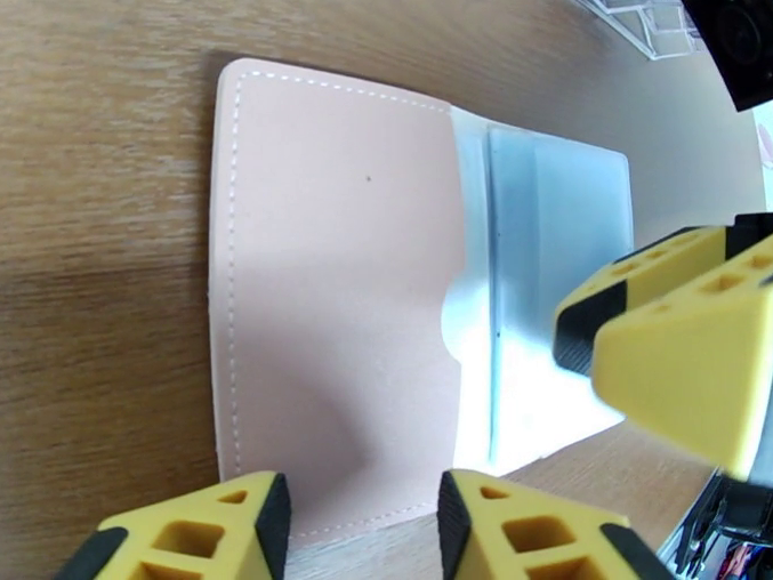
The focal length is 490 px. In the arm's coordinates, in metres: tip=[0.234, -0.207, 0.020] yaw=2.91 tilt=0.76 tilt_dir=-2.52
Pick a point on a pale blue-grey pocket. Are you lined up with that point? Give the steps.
Pale blue-grey pocket: pixel (556, 228)
Going straight down, the gripper lands at: (352, 463)
Gap right in the picture ≈ 0.069 m
Gap up in the picture ≈ 0.056 m
Picture right, in the arm's axes = (cos(yaw), sin(yaw)) = (cos(2.91), sin(2.91)) = (-0.973, 0.230)
Picture up, in the arm's axes = (-sin(yaw), cos(yaw)) = (-0.230, -0.973)
Move = gap right × picture right + gap up × picture up = 0.069 × (-0.973, 0.230) + 0.056 × (-0.230, -0.973) = (-0.080, -0.039) m
New position = tip + move = (0.234, -0.207) + (-0.080, -0.039) = (0.154, -0.246) m
Length of the move = √((-0.080)² + (-0.039)²) = 0.089 m
Lined up (within 0.02 m)? 0.089 ≥ 0.02, so no
